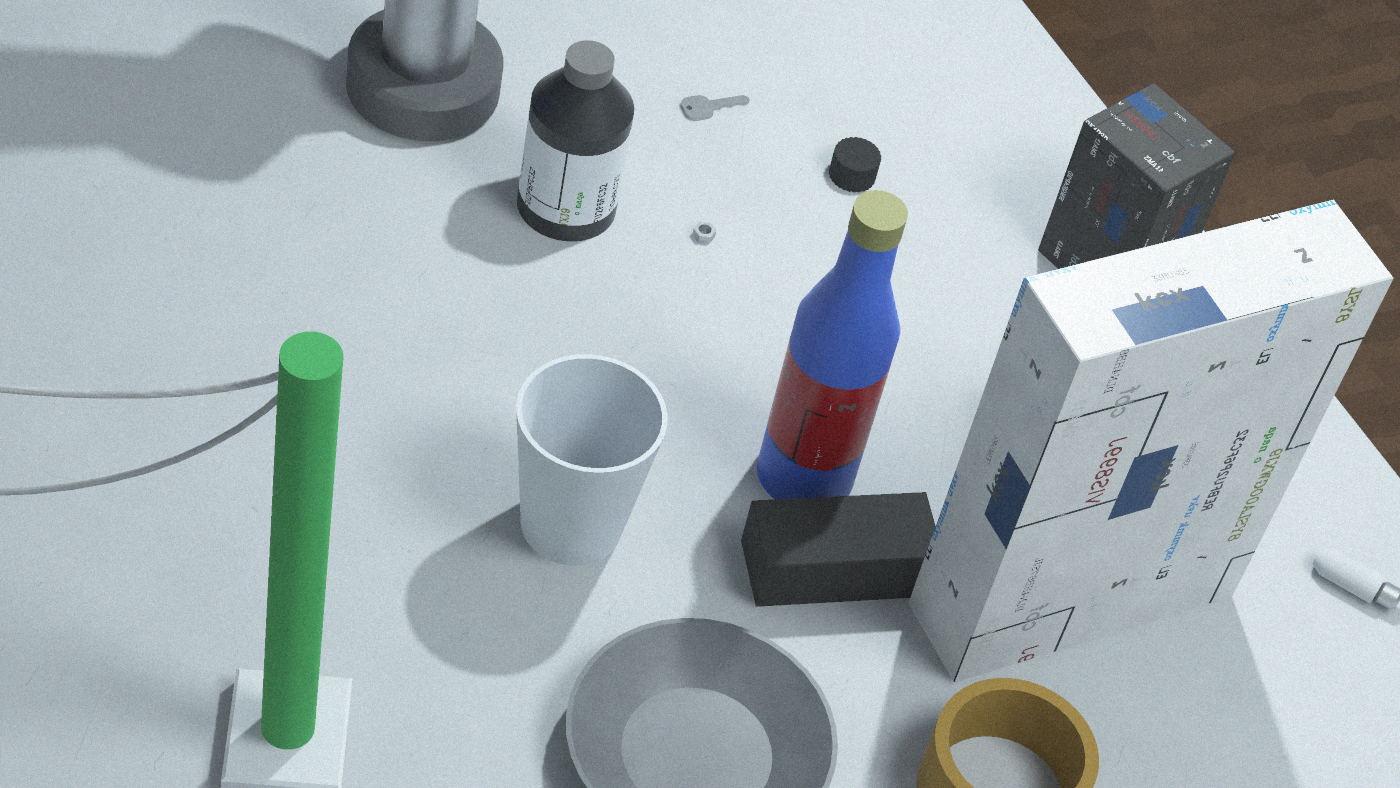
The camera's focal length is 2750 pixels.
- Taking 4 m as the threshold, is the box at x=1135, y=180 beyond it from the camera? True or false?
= false
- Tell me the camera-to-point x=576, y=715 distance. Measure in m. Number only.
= 1.50
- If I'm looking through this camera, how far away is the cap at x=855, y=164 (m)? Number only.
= 1.81
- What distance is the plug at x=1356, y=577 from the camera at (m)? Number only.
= 1.66
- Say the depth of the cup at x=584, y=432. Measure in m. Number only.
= 1.60
